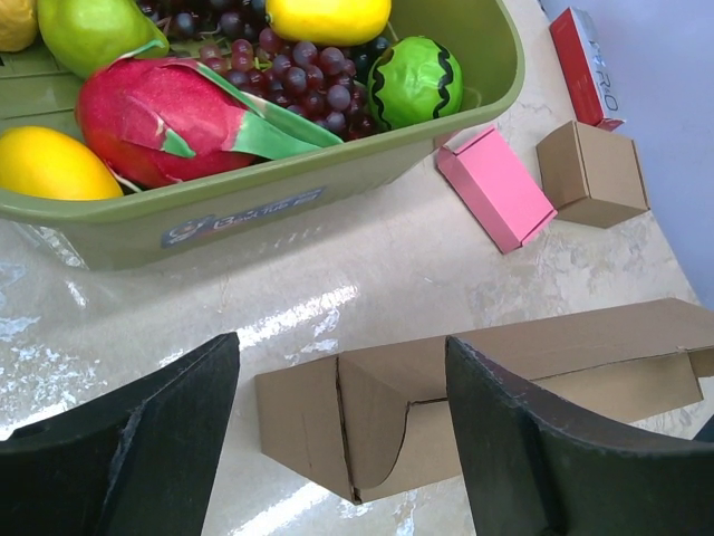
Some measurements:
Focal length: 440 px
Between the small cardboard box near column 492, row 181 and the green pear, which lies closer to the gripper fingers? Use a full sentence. For the small cardboard box near column 492, row 181 versus the green pear, the item nearer the tool tip is the green pear.
